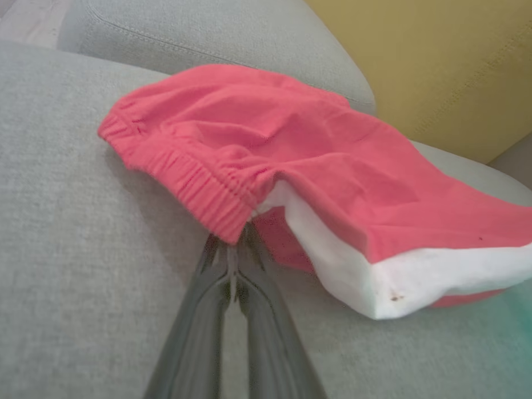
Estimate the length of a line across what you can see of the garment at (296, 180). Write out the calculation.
Actual size ≈ 25.2 cm
Edge pixels: (117, 101), (523, 280)
Size in the image = √((523 - 117)² + (280 - 101)²) = 444 px
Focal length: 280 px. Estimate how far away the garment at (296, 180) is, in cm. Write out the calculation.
Distance = focal length · actual size / size in the image = 280 · 25.2 / 444 = 15.9 cm
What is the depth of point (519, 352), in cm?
17.6
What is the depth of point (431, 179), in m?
0.22
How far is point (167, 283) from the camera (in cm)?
12.2
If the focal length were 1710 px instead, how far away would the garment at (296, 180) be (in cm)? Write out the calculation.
Distance = focal length · actual size / size in the image = 1710 · 25.2 / 444 = 97.1 cm
